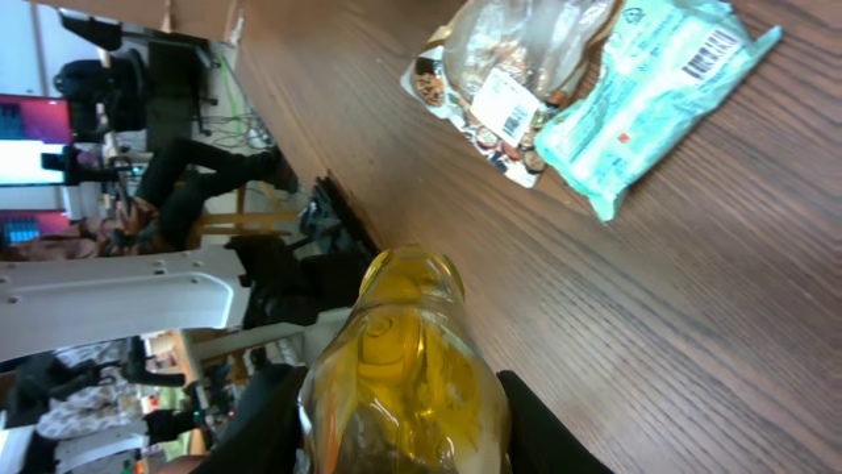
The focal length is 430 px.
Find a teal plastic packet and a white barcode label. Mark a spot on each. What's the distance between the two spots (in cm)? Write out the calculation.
Teal plastic packet: at (682, 53), depth ≈ 23.0 cm
White barcode label: at (504, 105), depth ≈ 31.9 cm
Offset in the image plane ≈ 7.9 cm
Depth offset = 31.9 - 23.0 = 8.9 cm
Total distance = √(offset in the image plane² + depth offset²) = √(7.9² + 8.9²) = 11.9 cm
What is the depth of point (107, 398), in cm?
111.5
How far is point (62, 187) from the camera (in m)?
2.675
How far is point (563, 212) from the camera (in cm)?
31.8
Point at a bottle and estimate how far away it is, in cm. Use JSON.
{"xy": [404, 406], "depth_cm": 6.9}
